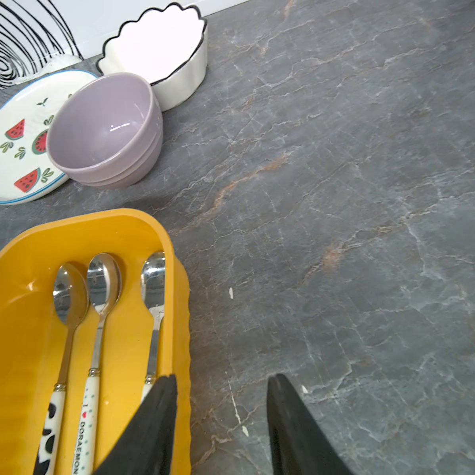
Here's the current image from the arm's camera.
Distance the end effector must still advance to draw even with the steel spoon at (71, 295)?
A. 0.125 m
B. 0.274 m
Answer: A.
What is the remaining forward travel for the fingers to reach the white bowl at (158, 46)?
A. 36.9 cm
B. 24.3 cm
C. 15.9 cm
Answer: A.
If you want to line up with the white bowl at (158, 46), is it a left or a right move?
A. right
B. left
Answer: B.
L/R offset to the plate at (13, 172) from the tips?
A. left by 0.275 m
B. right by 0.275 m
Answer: A.
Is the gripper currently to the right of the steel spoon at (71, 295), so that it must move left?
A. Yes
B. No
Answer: A.
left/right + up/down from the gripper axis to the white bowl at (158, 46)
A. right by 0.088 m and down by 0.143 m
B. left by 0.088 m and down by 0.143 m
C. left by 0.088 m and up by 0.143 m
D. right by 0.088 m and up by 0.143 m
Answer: C.
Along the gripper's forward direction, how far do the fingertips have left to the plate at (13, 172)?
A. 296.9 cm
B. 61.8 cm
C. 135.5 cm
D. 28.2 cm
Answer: D.
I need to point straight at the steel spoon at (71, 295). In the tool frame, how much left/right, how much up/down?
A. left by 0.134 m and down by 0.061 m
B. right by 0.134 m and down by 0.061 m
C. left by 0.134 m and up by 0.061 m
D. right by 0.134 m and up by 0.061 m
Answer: A.
